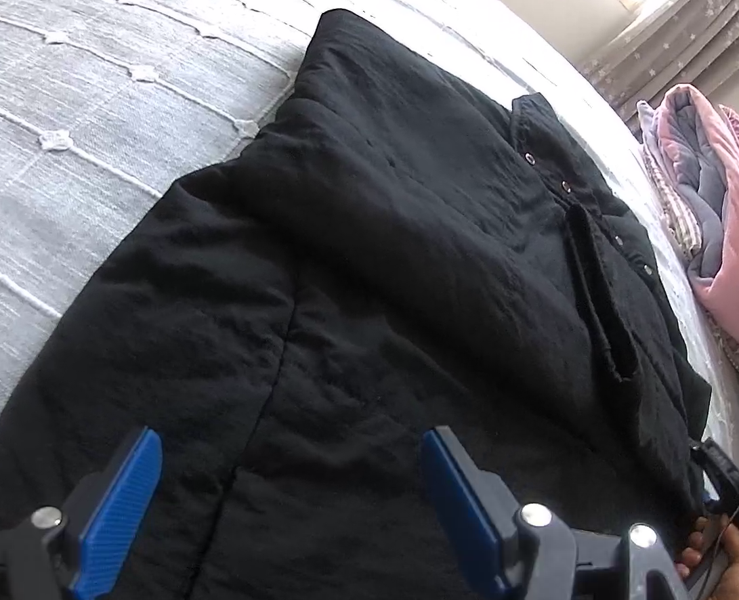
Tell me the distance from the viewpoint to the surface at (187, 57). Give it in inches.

8.3 inches

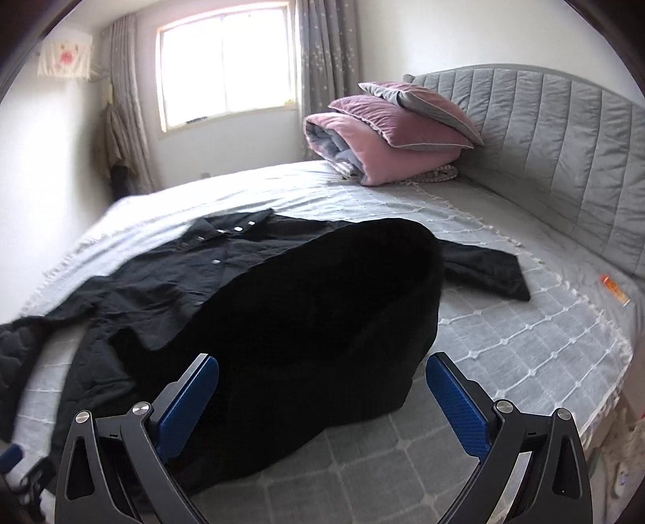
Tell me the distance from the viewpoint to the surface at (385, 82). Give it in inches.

33.7 inches

